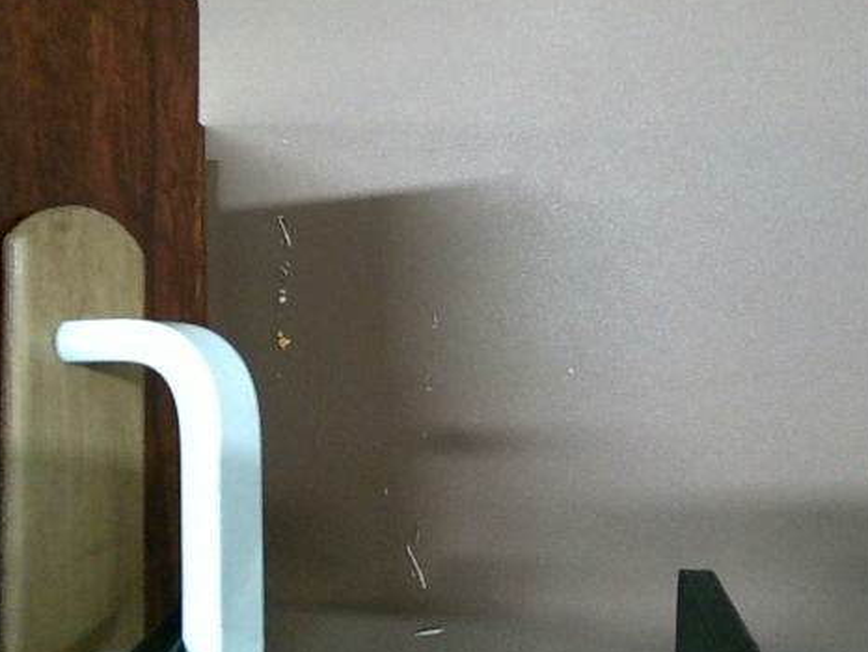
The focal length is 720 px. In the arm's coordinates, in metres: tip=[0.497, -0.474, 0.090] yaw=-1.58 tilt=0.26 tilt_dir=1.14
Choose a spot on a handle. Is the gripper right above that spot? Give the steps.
Handle: pixel (205, 375)
Where the gripper would land: (553, 486)
Offset right in the image ≈ -0.026 m
Offset up in the image ≈ 0.052 m
Image right, in the arm's axes = (cos(yaw), sin(yaw)) = (cos(-1.58), sin(-1.58)) = (-0.009, -1.000)
Image up, in the arm's axes = (-sin(yaw), cos(yaw)) = (1.000, -0.009)
Move = offset right × image right + offset up × image up = -0.026 × (-0.009, -1.000) + 0.052 × (1.000, -0.009) = (0.052, 0.026) m
New position = tip + move = (0.497, -0.474) + (0.052, 0.026) = (0.549, -0.448) m
Distance to move = √(0.052² + 0.026²) = 0.058 m
Lined up (within 0.02 m)? 0.058 ≥ 0.02, so no
